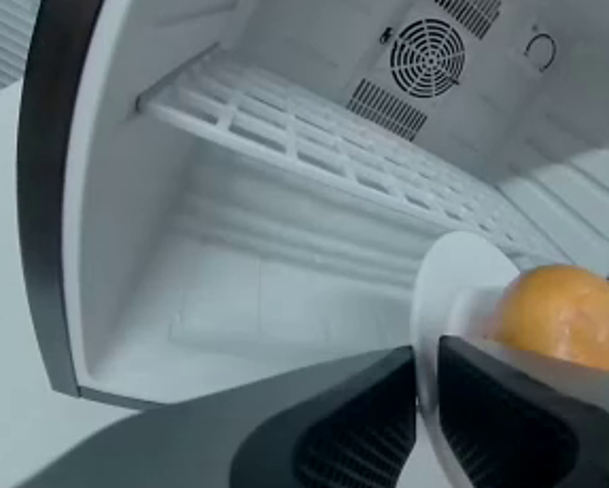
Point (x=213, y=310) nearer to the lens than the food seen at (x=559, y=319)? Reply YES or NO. NO
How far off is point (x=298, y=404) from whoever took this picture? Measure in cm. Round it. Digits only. 8
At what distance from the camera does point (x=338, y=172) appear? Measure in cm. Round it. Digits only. 17
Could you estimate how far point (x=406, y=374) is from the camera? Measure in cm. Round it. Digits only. 10
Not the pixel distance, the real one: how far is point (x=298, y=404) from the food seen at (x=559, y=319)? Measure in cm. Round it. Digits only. 9
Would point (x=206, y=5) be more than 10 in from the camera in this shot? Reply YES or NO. NO
